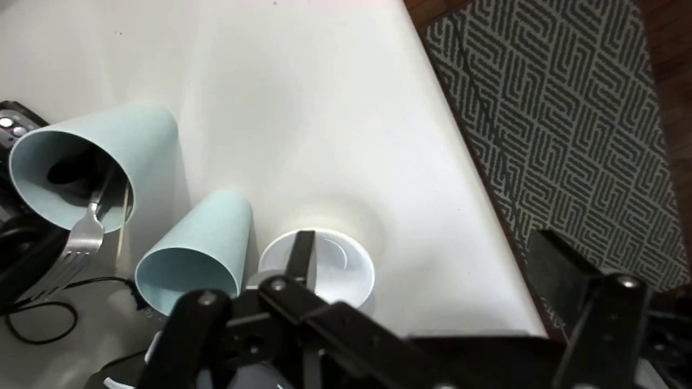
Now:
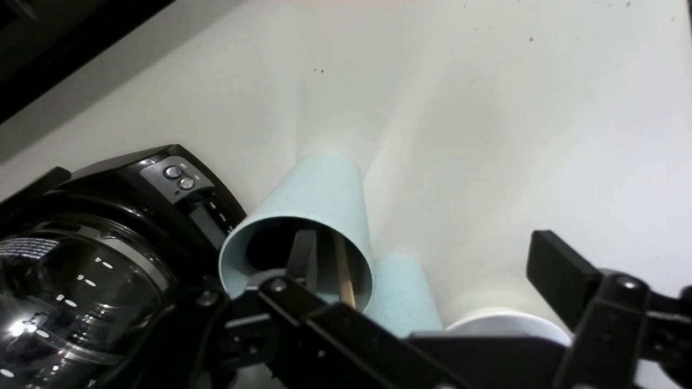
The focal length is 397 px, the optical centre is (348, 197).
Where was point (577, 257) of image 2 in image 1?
on the gripper
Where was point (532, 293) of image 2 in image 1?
[338, 216]
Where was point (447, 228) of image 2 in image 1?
[257, 163]
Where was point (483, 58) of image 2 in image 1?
[245, 18]
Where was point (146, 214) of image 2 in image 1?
out of view
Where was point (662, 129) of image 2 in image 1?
[393, 71]
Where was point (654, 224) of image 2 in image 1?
[412, 150]
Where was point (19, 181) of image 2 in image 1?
out of view
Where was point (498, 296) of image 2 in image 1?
[313, 221]
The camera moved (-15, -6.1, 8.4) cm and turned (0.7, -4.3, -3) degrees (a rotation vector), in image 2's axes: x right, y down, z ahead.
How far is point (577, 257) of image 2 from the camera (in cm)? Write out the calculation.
Same point in image 1: it moves with the camera, so can't triangulate
Depth by eye ≈ 13.2 cm
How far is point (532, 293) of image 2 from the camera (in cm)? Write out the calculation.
Same point in image 1: (338, 216)
Lens distortion: small
Without the rotation = (338, 216) rotated by (-0.7, 4.3, 3) degrees = (367, 221)
Parallax in x = 367 - 532 = -165 px
Pixels from centre = 367 - 348 = 19 px
Depth = (focal length · move right - pixels from centre · move ahead) / parallax = (397 · (-15) - 19 · 8.4) / (-165) = (-5955 - 159.6) / (-165) = -6114.6 / (-165) = 37.1 cm
